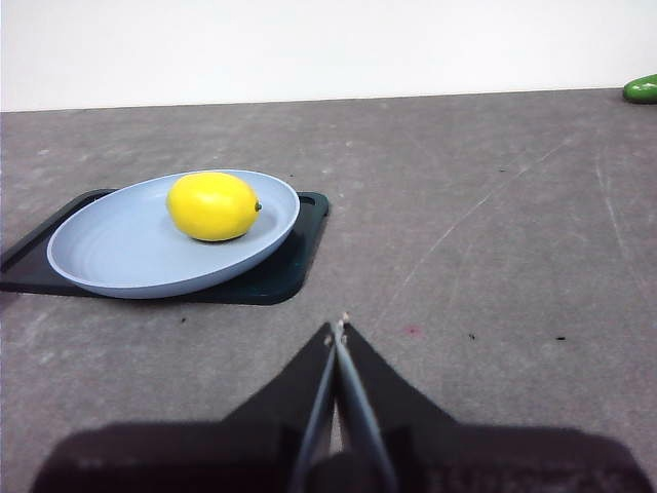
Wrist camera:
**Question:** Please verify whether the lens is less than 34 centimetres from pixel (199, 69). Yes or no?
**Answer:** no

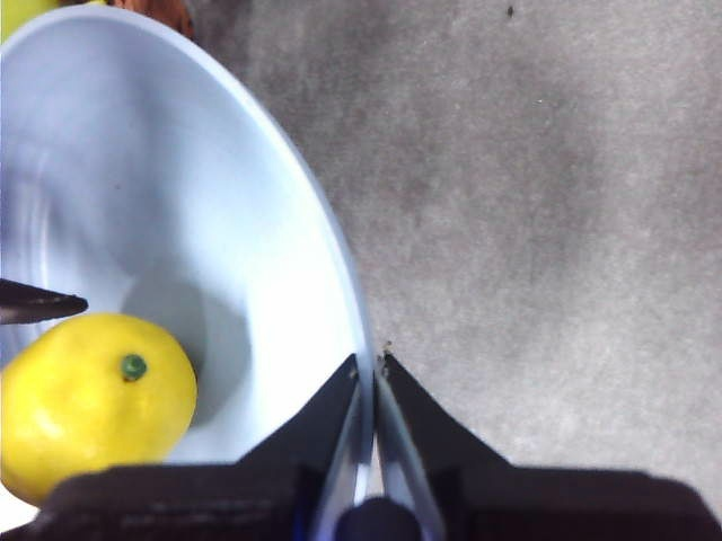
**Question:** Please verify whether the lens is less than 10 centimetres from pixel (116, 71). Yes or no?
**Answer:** no

